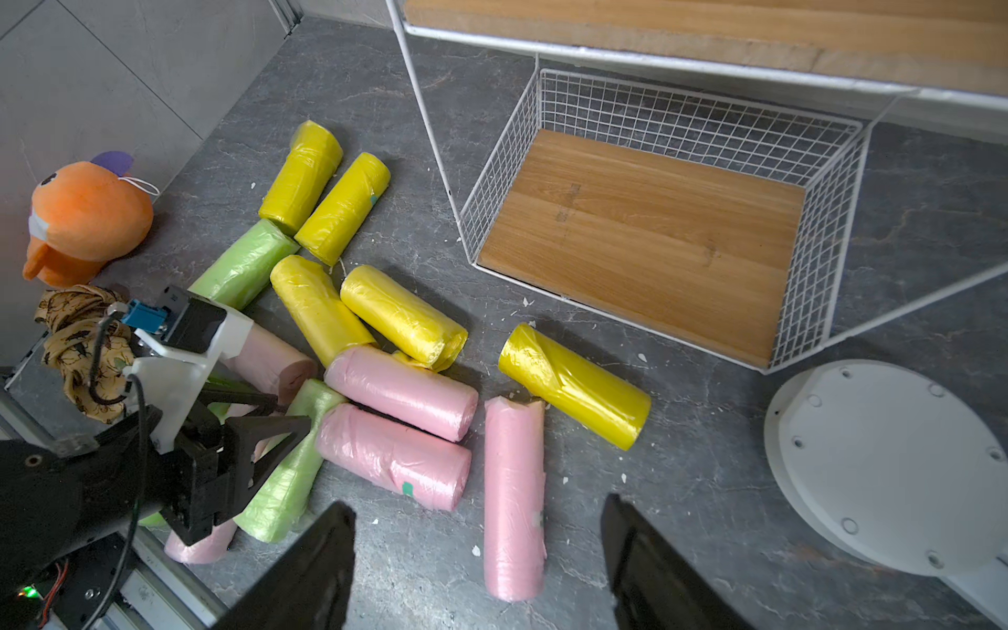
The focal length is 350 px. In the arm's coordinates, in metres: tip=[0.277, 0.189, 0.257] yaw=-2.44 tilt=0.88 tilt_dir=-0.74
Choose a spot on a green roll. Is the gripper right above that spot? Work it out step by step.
Green roll: pixel (278, 504)
Spot straight below the gripper: (524, 493)
Gap right in the picture ≈ -0.214 m
Gap up in the picture ≈ -0.012 m
Picture right, in the arm's axes = (cos(yaw), sin(yaw)) = (cos(-2.44), sin(-2.44)) = (-0.764, -0.645)
Picture up, in the arm's axes = (-sin(yaw), cos(yaw)) = (0.645, -0.764)
Move = gap right × picture right + gap up × picture up = -0.214 × (-0.764, -0.645) + (-0.012) × (0.645, -0.764) = (0.156, 0.147) m
New position = tip + move = (0.277, 0.189) + (0.156, 0.147) = (0.433, 0.336) m
Length of the move = √(0.156² + 0.147²) = 0.214 m
Lined up (within 0.02 m)? 0.214 ≥ 0.02, so no
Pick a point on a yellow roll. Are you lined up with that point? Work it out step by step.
Yellow roll: pixel (562, 377)
Spot straight below the gripper: (524, 493)
Gap right in the picture ≈ 0.034 m
Gap up in the picture ≈ 0.085 m
Picture right, in the arm's axes = (cos(yaw), sin(yaw)) = (cos(-2.44), sin(-2.44)) = (-0.764, -0.645)
Picture up, in the arm's axes = (-sin(yaw), cos(yaw)) = (0.645, -0.764)
Move = gap right × picture right + gap up × picture up = 0.034 × (-0.764, -0.645) + 0.085 × (0.645, -0.764) = (0.029, -0.087) m
New position = tip + move = (0.277, 0.189) + (0.029, -0.087) = (0.306, 0.102) m
Length of the move = √(0.029² + (-0.087)²) = 0.092 m
Lined up (within 0.02 m)? 0.092 ≥ 0.02, so no
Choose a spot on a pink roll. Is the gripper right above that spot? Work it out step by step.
Pink roll: pixel (400, 458)
Spot straight below the gripper: (524, 493)
Gap right in the picture ≈ -0.104 m
Gap up in the picture ≈ 0.024 m
Picture right, in the arm's axes = (cos(yaw), sin(yaw)) = (cos(-2.44), sin(-2.44)) = (-0.764, -0.645)
Picture up, in the arm's axes = (-sin(yaw), cos(yaw)) = (0.645, -0.764)
Move = gap right × picture right + gap up × picture up = -0.104 × (-0.764, -0.645) + 0.024 × (0.645, -0.764) = (0.095, 0.049) m
New position = tip + move = (0.277, 0.189) + (0.095, 0.049) = (0.372, 0.238) m
Length of the move = √(0.095² + 0.049²) = 0.107 m
Lined up (within 0.02 m)? 0.107 ≥ 0.02, so no
